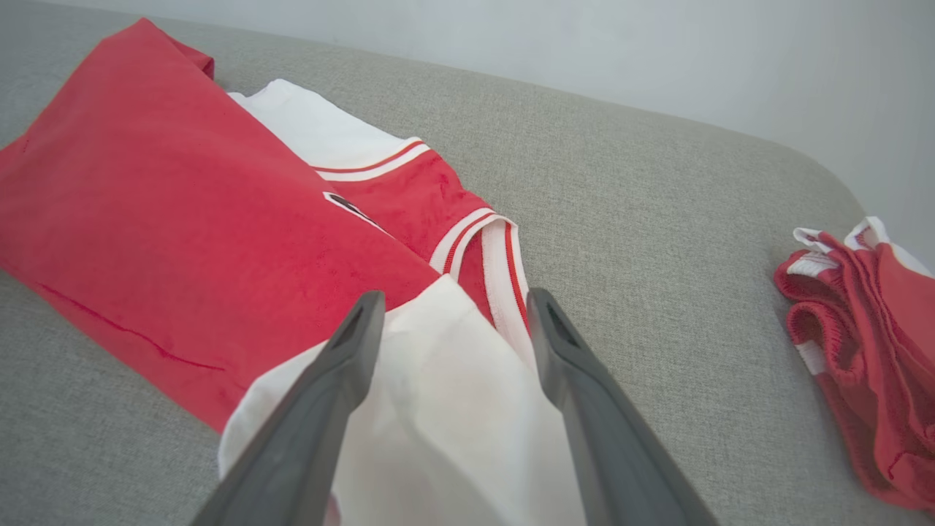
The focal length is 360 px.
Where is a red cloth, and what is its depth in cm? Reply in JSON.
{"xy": [862, 311], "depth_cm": 17.0}
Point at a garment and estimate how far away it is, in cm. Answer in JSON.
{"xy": [180, 234], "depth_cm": 14.0}
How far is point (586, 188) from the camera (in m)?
0.241
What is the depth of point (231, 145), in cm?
16.0
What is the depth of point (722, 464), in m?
0.163
